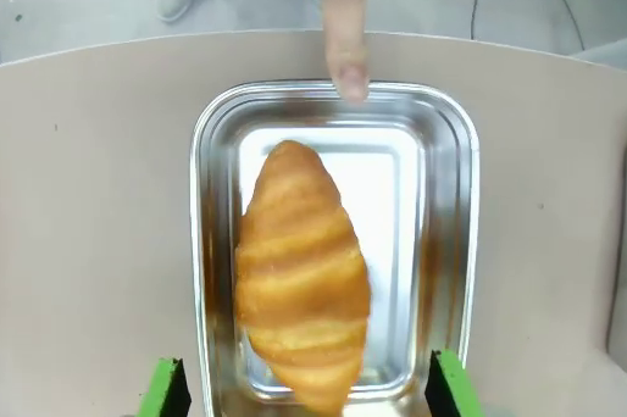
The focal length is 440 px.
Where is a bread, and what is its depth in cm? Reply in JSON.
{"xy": [303, 278], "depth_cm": 19.8}
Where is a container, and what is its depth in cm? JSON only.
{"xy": [449, 249], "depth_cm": 21.1}
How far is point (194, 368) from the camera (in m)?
0.262
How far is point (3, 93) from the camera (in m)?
0.229
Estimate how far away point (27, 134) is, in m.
0.235
